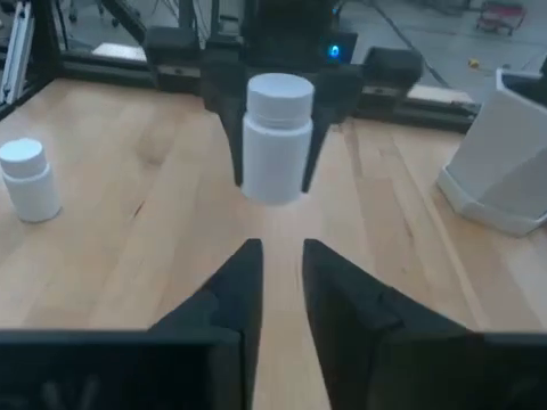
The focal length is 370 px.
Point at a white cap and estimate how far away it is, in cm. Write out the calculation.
Position in the image: (278, 91)
Opposite edges: (248, 98), (312, 102)
Span in the image = sqrt((312 - 248)^2 + (102 - 98)^2) = 64 px
Actual span ≈ 3.4 cm
Distance from the camera = focal length * actual span / span in the image = 370 * 3.4 / 64 = 19.7 cm
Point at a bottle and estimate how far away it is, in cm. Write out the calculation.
Position in the image: (276, 120)
Opposite edges: (275, 204), (279, 73)
Span in the image = sqrt((279 - 275)^2 + (204 - 73)^2) = 131 px
Actual span ≈ 7.6 cm
Distance from the camera = focal length * actual span / span in the image = 370 * 7.6 / 131 = 21.5 cm
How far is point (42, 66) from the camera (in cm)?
58.5
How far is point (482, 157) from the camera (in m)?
0.402
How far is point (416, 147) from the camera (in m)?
0.548
